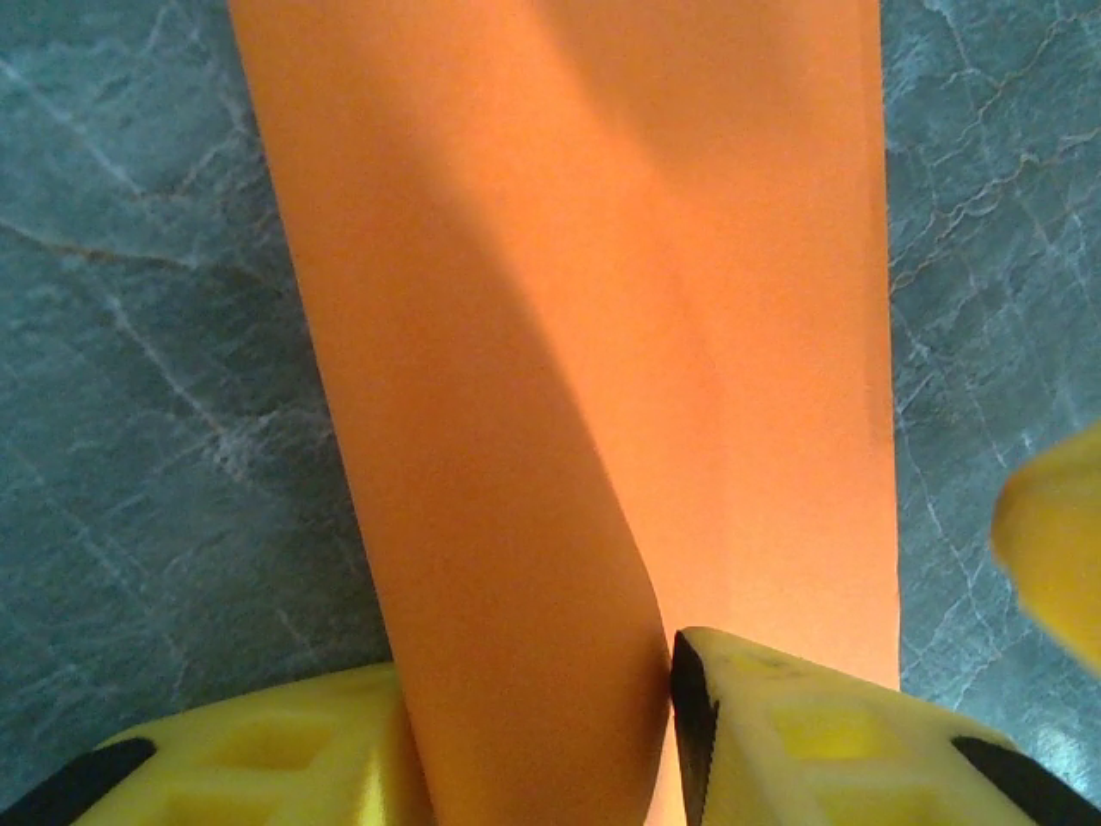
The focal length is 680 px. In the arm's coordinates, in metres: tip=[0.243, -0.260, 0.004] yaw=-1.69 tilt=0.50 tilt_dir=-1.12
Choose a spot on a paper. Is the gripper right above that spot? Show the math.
Paper: pixel (568, 310)
Spot straight below the gripper: (550, 665)
Offset right in the picture ≈ 0.001 m
Offset up in the picture ≈ 0.048 m
Picture right, in the arm's axes = (cos(yaw), sin(yaw)) = (cos(-1.69), sin(-1.69)) = (-0.119, -0.993)
Picture up, in the arm's axes = (-sin(yaw), cos(yaw)) = (0.993, -0.119)
Move = offset right × picture right + offset up × picture up = 0.001 × (-0.119, -0.993) + 0.048 × (0.993, -0.119) = (0.048, -0.007) m
Goal = tip + move = (0.243, -0.260) + (0.048, -0.007) = (0.291, -0.267) m
Distance to move = √(0.048² + (-0.007)²) = 0.049 m
Lined up (within 0.02 m)? 0.049 ≥ 0.02, so no
